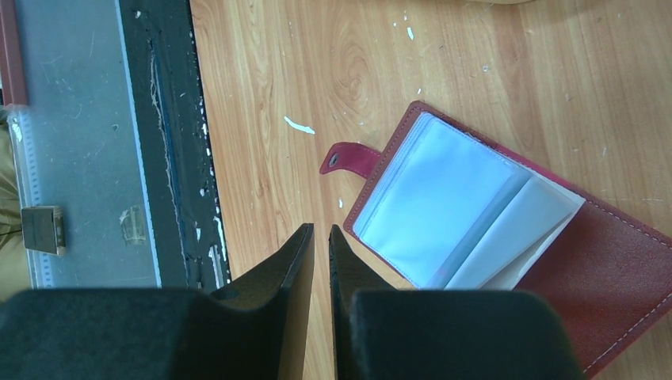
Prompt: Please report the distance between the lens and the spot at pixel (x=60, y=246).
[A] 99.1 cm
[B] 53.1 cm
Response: B

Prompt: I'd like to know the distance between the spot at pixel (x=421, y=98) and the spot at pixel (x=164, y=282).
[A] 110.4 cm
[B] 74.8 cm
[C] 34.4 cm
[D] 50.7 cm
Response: C

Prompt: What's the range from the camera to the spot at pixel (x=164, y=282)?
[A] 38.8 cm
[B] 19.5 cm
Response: A

